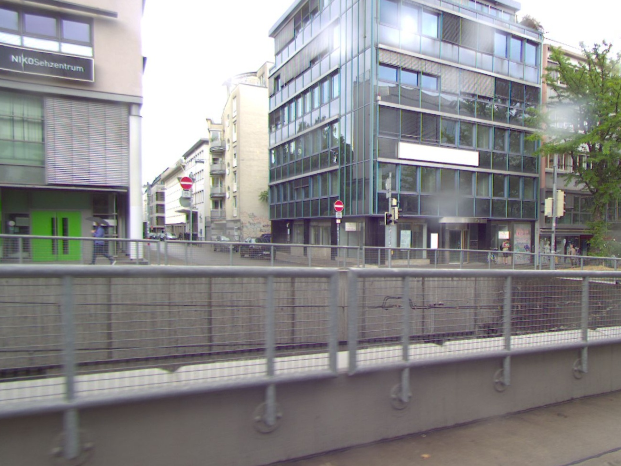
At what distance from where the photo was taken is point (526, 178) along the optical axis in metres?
33.5

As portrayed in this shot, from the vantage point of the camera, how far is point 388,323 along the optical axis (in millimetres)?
12630

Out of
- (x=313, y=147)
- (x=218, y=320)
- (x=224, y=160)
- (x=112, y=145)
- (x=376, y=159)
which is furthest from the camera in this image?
(x=224, y=160)

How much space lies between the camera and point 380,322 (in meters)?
12.5

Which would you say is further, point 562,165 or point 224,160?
point 224,160

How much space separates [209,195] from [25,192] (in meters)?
40.2

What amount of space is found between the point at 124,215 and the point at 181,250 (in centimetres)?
1587

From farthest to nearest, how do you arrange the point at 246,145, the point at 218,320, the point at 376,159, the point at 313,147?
the point at 246,145 → the point at 313,147 → the point at 376,159 → the point at 218,320

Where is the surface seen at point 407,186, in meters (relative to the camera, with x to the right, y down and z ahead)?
(6.62, -3.04, 31.36)

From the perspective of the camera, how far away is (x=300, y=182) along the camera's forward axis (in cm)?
3579

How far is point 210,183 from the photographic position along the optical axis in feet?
201

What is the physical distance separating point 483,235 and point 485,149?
558 cm

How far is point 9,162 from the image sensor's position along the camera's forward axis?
19.9m

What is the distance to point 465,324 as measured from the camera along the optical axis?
1392 cm

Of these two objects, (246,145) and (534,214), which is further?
(246,145)

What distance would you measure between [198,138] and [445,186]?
4829 cm

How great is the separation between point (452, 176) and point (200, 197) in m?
52.3

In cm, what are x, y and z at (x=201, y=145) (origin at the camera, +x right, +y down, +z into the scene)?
(-1620, -1270, 7314)

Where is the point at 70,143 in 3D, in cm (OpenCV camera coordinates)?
(-979, -351, 2054)

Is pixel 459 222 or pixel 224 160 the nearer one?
pixel 459 222

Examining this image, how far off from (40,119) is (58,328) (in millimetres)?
13765

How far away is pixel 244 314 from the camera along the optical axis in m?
11.0

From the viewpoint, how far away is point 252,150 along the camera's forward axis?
54306mm
